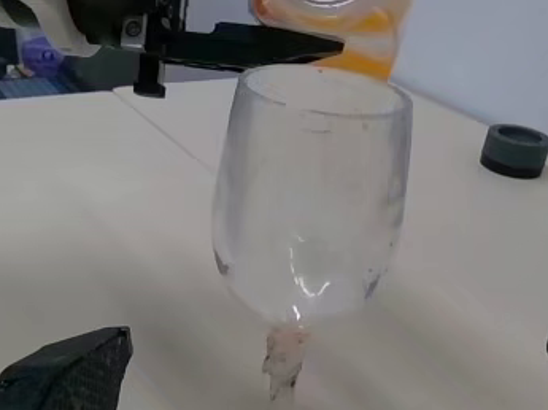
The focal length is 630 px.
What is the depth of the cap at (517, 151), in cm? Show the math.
Physical span ≈ 6.5 cm
Opposite edges: (485, 141), (545, 161)
Span in the image = sqrt((545 - 485)^2 + (161 - 141)^2) = 63 px
Depth = focal length * physical span / span in the image = 630 * 6.5 / 63 = 65.0 cm
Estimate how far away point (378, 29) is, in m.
0.256
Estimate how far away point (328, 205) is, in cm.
21.2
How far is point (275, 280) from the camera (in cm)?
22.5
